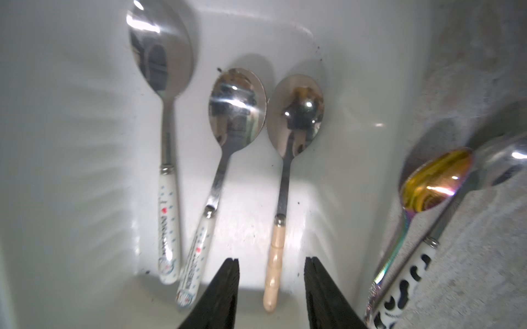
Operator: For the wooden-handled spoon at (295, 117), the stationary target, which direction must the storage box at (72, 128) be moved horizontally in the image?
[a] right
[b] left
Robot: [a] right
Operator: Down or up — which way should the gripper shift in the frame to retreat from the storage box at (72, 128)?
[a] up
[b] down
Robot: [b] down
